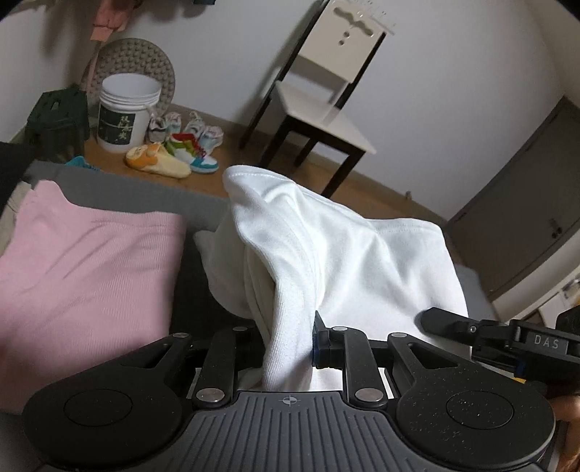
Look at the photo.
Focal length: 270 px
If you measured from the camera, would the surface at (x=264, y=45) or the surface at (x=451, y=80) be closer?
The surface at (x=264, y=45).
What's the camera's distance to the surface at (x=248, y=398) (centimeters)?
6.2 cm.
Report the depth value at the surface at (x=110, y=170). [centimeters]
79.6 cm.
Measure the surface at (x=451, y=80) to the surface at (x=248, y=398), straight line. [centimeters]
178.9 cm.
